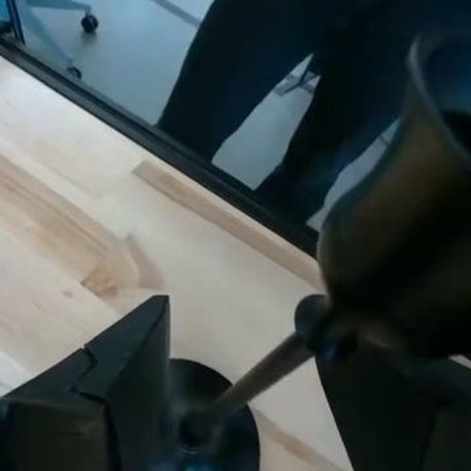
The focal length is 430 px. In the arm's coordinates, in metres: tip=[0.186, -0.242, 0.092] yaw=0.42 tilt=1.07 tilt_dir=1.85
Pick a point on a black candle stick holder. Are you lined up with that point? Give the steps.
Black candle stick holder: at (462, 224)
Where the gripper would land, going straight down: (169, 432)
Gap right in the picture ~ 0.012 m
Gap up in the picture ~ -0.017 m, ignoring height (the point only appears above the landing spot because of the viewpoint)
Picture right, in the arm's axes = (cos(yaw), sin(yaw)) = (cos(0.42), sin(0.42)) = (0.913, 0.408)
Picture up, in the arm's axes = (-sin(yaw), cos(yaw)) = (-0.408, 0.913)
Move = gap right * picture right + gap up * picture up = 0.012 * (0.913, 0.408) + (-0.017) * (-0.408, 0.913) = (0.018, -0.011) m
Goal = tip + move = (0.186, -0.242) + (0.018, -0.011) = (0.204, -0.253) m
Distance to move = sqrt(0.018**2 + (-0.011)**2) = 0.021 m
Lined up (within 0.02 m)? 0.021 >= 0.02, so no
